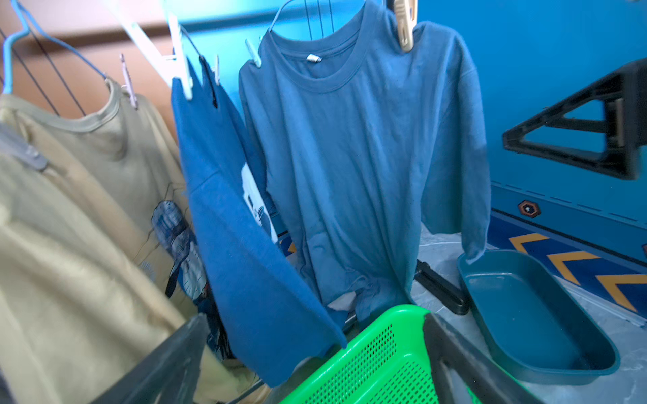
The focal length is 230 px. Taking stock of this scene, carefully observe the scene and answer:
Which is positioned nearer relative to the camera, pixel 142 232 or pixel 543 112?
pixel 543 112

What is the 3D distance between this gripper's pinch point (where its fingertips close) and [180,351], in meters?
0.050

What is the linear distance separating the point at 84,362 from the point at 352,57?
384 mm

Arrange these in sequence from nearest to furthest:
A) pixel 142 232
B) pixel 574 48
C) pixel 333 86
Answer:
pixel 142 232 → pixel 333 86 → pixel 574 48

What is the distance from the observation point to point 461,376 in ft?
0.252

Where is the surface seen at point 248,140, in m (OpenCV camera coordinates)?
(-0.150, -0.120, 0.500)

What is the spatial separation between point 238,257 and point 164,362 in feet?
0.423

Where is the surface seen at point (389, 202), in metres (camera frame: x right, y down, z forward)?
(0.122, 0.007, 0.381)

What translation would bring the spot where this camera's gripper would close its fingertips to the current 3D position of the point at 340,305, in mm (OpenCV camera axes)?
(59, 205, 478)

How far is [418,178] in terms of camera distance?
1.038ft

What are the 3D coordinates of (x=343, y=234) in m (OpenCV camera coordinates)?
(0.062, 0.080, 0.531)

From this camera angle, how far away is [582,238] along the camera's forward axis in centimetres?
50.4

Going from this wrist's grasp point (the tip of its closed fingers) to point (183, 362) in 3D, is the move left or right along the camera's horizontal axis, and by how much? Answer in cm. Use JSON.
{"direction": "left", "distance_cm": 4.5}

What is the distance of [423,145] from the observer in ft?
0.956

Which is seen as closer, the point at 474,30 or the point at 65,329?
the point at 65,329

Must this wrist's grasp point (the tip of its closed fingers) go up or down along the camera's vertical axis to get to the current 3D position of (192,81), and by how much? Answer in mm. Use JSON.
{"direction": "up", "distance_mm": 155}

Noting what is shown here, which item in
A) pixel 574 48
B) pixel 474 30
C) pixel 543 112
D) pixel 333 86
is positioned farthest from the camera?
pixel 474 30

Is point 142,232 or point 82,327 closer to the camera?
point 82,327

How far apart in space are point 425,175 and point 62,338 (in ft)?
1.236

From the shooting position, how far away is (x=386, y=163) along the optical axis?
0.355 m

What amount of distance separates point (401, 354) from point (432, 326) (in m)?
0.445

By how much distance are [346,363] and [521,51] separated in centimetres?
67.5

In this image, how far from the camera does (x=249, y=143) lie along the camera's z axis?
503mm

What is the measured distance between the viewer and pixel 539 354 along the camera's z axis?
41.4 cm

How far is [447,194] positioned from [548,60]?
0.377m

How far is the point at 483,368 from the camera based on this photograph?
0.069m

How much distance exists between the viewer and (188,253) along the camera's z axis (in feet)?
1.238
